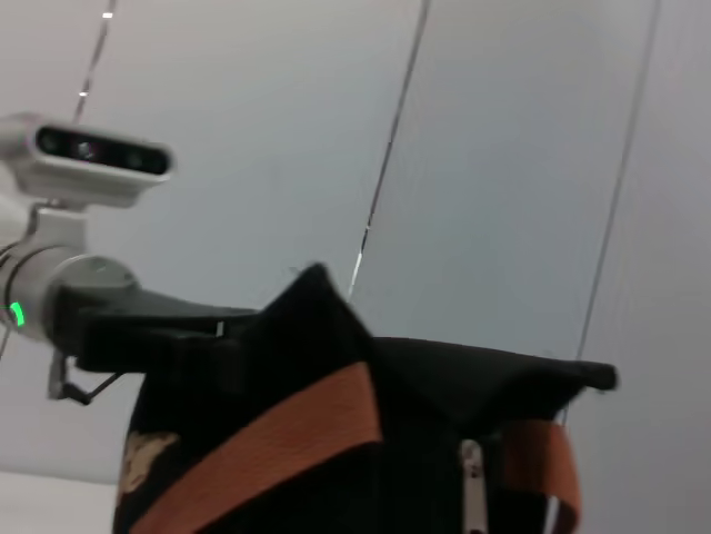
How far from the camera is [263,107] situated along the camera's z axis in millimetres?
860

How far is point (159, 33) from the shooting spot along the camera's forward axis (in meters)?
0.792

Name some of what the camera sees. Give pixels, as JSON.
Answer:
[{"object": "zipper", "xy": [477, 506]}]

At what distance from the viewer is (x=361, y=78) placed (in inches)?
35.53

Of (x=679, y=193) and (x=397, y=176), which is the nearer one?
(x=679, y=193)

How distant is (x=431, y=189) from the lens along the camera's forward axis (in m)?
0.821

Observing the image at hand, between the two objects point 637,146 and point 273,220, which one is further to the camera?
point 273,220

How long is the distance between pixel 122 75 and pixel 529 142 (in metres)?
0.464

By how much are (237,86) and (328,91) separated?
0.122m

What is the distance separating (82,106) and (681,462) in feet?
2.276

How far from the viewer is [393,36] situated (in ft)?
2.955

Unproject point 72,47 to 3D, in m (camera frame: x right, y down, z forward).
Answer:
(-0.320, -0.244, 0.748)

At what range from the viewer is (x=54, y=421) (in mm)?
776

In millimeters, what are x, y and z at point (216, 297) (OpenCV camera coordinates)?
(-186, 37, 854)

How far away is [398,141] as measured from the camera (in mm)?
872

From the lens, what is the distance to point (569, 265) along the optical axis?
65.8cm

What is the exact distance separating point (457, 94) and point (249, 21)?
0.273 meters
